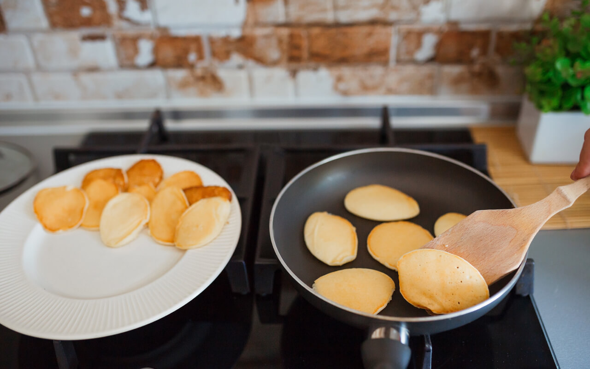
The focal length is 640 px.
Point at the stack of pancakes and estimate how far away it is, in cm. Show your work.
Position in the image: (137, 206)
Endpoints: (33, 203), (229, 208)
Size in the image = sqrt((229 - 33)**2 + (208 - 203)**2) = 196 px
Actual size ~ 24.5 cm
Depth = focal length * actual size / size in the image = 640 * 24.5 / 196 = 80.0 cm
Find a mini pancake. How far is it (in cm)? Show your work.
Position in the image: (440, 282)
Endpoints: (398, 270), (488, 294)
Size in the image = sqrt((488 - 398)**2 + (294 - 270)**2) = 93 px
Actual size ~ 9.8 cm
Depth = focal length * actual size / size in the image = 640 * 9.8 / 93 = 67.4 cm
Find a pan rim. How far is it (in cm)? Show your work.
Position in the image: (389, 317)
Endpoints: (277, 196), (511, 287)
Size in the image = sqrt((511 - 277)**2 + (287 - 196)**2) = 251 px
Actual size ~ 24.3 cm
Depth = focal length * actual size / size in the image = 640 * 24.3 / 251 = 62.0 cm
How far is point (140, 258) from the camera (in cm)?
75.4
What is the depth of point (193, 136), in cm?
102.6
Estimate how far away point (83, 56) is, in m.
0.986
